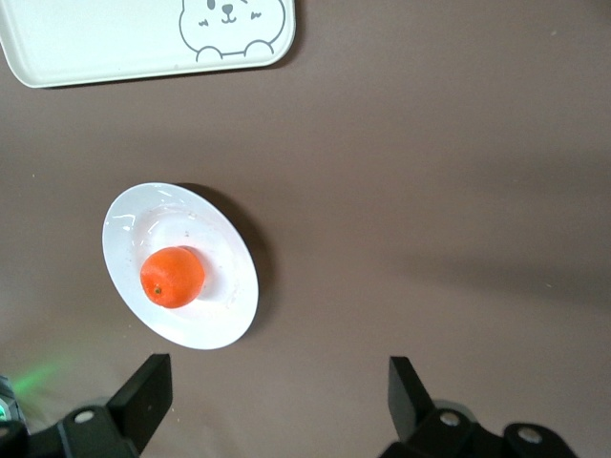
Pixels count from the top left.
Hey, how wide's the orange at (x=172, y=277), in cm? 7.3 centimeters
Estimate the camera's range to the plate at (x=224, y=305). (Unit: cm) 46.7 centimeters
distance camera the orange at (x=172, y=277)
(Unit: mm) 421 millimeters
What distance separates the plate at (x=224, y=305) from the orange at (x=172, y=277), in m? 0.080 meters
